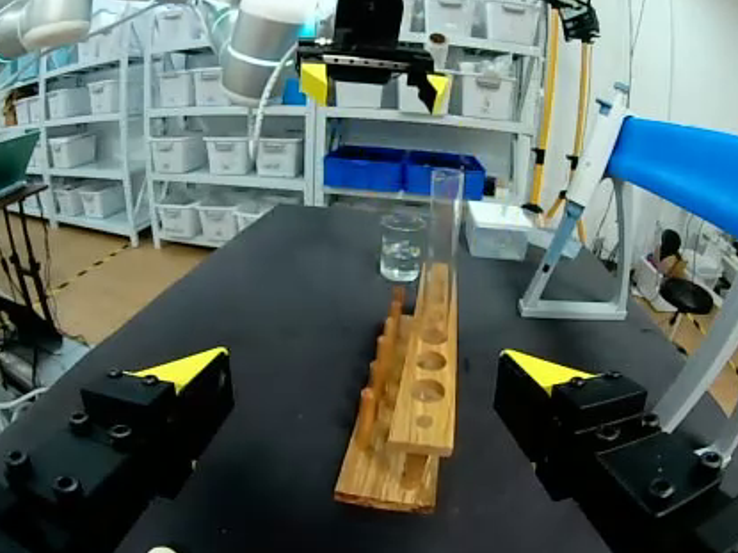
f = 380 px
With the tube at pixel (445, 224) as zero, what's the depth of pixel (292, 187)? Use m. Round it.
~1.8 m
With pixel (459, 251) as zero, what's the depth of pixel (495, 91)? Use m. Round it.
~1.0 m
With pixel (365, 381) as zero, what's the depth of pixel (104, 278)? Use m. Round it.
~1.6 m
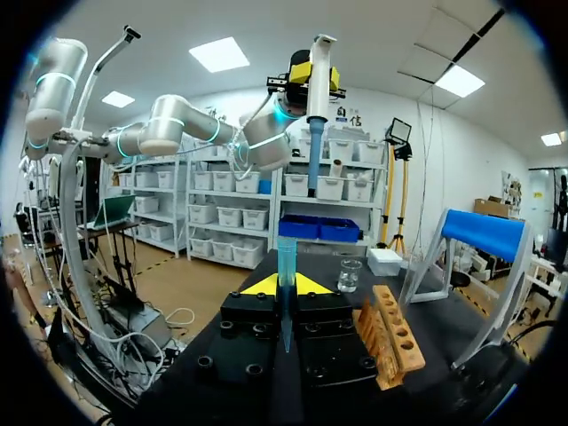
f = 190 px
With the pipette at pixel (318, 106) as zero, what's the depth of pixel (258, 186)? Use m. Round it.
~1.9 m
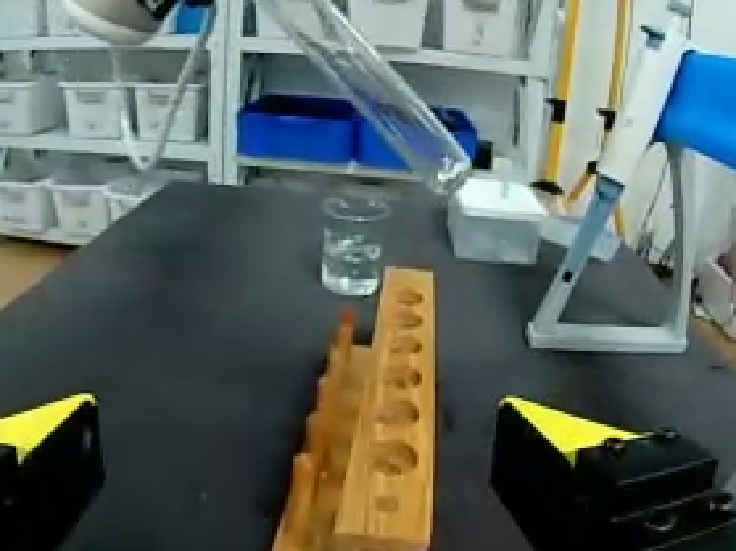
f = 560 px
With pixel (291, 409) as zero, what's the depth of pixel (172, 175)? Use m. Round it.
~1.8 m
